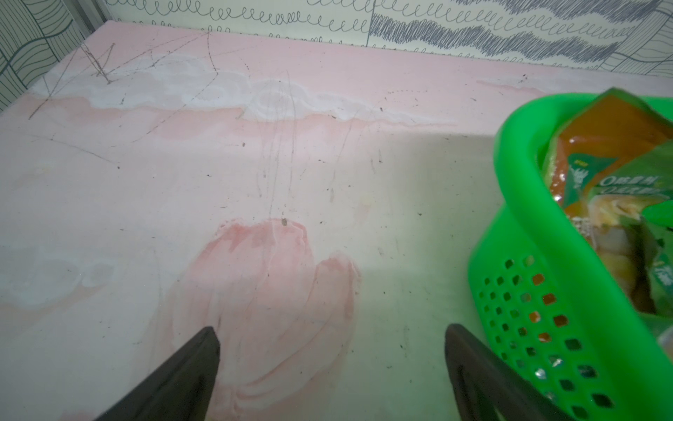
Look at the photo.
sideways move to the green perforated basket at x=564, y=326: right: 8.9 cm
